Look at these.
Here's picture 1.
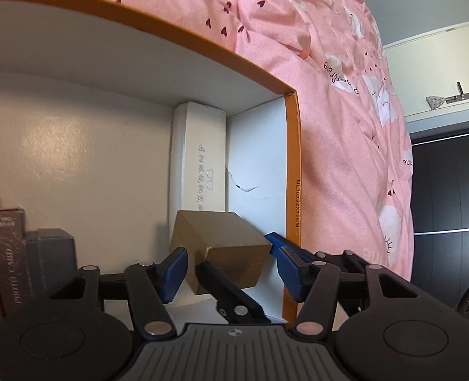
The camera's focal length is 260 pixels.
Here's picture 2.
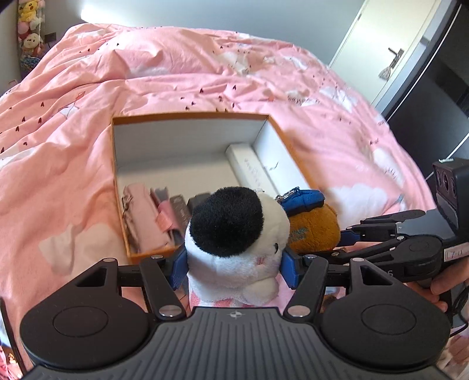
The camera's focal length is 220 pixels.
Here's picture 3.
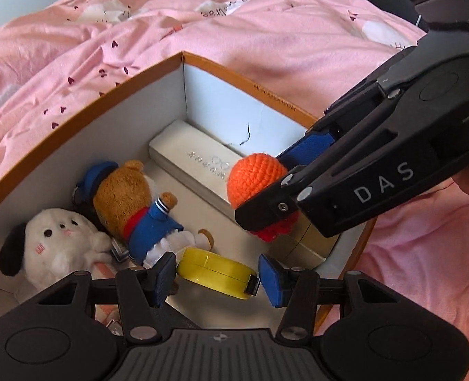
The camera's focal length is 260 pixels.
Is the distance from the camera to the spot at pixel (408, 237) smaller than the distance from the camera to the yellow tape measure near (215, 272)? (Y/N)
N
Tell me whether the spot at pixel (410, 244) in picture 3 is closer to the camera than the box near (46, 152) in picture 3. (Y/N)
N
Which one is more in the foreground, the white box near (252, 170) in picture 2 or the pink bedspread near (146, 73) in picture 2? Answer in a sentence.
Out of the white box near (252, 170) in picture 2 and the pink bedspread near (146, 73) in picture 2, closest to the camera is the white box.
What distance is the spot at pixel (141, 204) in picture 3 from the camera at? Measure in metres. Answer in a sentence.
The spot at pixel (141, 204) in picture 3 has a depth from the camera of 0.189 meters.
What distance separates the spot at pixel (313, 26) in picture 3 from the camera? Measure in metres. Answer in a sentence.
Seen from the camera, the spot at pixel (313, 26) in picture 3 lies at a depth of 0.292 meters.
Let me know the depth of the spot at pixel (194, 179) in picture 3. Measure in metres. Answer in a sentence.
As far as I can tell, the spot at pixel (194, 179) in picture 3 is 0.234 meters from the camera.
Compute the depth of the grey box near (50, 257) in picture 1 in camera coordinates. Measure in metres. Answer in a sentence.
In camera coordinates, the grey box near (50, 257) in picture 1 has a depth of 0.110 meters.
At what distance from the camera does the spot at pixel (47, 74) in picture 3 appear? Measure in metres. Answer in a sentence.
The distance between the camera and the spot at pixel (47, 74) in picture 3 comes out to 0.305 meters.
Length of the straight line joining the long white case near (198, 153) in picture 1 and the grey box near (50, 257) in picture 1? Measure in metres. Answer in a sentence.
The long white case near (198, 153) in picture 1 and the grey box near (50, 257) in picture 1 are 0.159 meters apart.
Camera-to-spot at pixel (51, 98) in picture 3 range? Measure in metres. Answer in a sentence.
The depth at the spot at pixel (51, 98) in picture 3 is 0.289 meters.
